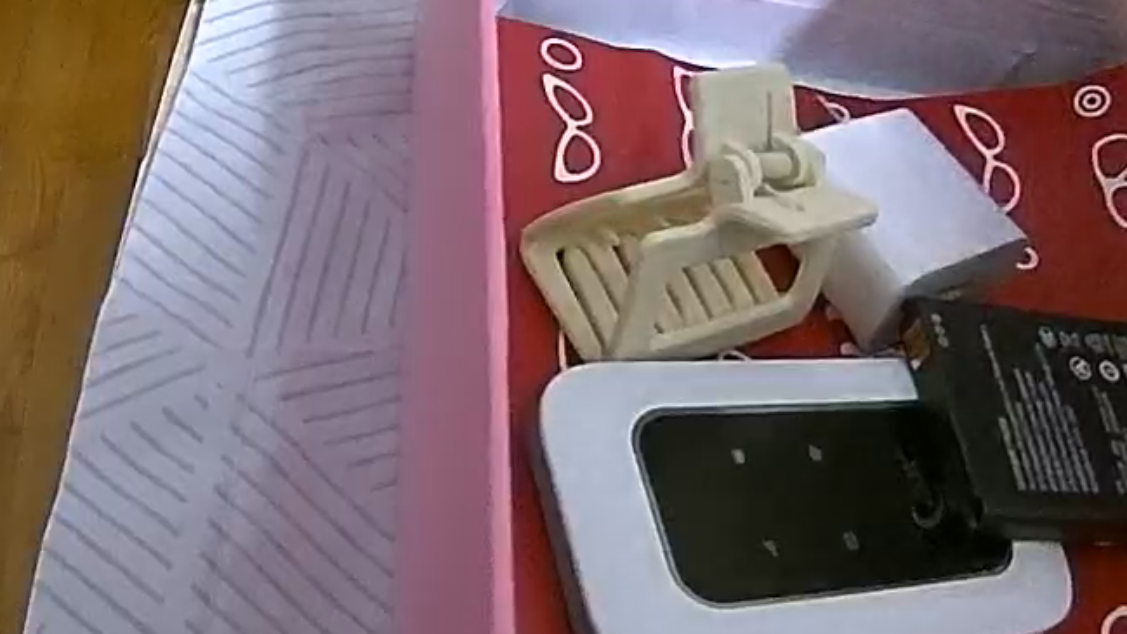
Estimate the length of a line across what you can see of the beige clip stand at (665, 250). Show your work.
Physical size ≈ 5.2 cm
Opposite edges: (559, 322), (816, 150)
Size in pixels = √((816 − 559)² + (322 − 150)²) = 309 px
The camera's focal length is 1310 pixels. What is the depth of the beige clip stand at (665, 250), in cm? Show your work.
Depth = focal length × physical size ÷ size in pixels = 1310 × 5.2 ÷ 309 = 22.0 cm
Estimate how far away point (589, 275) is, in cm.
21.9
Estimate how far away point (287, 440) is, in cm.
21.4
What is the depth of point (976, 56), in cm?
28.3
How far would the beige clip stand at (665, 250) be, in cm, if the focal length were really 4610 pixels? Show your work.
Depth = focal length × physical size ÷ size in pixels = 4610 × 5.2 ÷ 309 = 77.6 cm
